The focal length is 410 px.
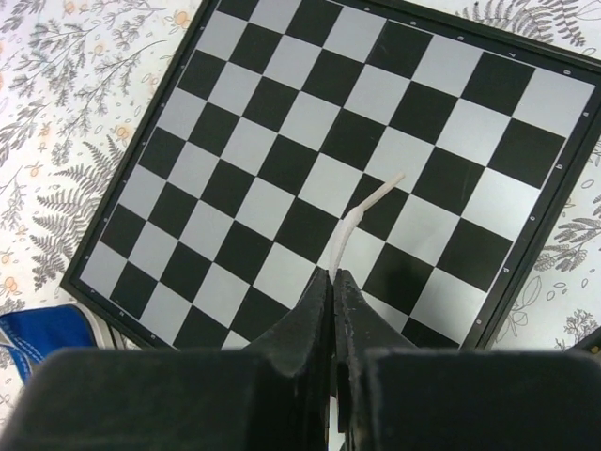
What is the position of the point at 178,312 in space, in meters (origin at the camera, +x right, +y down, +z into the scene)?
(-0.091, 0.066, 0.314)

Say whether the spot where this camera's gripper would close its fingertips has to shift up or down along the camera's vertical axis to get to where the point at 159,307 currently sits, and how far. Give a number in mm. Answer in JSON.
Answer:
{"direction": "down", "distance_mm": 43}

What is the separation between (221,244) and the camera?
0.308 meters

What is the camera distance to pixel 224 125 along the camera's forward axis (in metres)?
0.322

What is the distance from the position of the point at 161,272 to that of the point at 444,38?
26.9cm

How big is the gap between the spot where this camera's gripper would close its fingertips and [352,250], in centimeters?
12.6

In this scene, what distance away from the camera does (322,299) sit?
0.368ft

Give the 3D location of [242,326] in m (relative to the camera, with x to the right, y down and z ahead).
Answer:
(-0.041, 0.072, 0.294)

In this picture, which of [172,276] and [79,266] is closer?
[172,276]

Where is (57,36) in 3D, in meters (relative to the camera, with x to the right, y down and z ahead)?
(-0.246, -0.192, 0.434)

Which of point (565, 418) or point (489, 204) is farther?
point (489, 204)

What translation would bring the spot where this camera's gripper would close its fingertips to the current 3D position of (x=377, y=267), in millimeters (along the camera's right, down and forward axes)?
(39, 8, 116)

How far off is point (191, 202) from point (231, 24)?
0.482 ft

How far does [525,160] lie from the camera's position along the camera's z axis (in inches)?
9.47

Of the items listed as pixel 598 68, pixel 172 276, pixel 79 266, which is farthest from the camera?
pixel 79 266

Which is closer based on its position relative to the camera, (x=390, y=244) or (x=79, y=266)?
(x=390, y=244)

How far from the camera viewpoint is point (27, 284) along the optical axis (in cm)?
40.2

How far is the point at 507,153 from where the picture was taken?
0.803 ft

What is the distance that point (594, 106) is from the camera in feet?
0.755

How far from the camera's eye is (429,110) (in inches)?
10.47

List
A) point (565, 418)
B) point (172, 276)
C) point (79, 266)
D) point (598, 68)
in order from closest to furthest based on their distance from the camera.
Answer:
point (565, 418) → point (598, 68) → point (172, 276) → point (79, 266)

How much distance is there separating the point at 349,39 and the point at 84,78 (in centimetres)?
27.3

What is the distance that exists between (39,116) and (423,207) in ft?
1.283

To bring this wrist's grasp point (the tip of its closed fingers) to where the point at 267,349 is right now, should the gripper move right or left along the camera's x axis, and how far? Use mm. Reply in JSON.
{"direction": "left", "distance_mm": 19}

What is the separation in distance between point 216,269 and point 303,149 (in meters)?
0.109

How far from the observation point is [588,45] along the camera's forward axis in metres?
0.252

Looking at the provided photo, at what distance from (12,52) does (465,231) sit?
493 mm
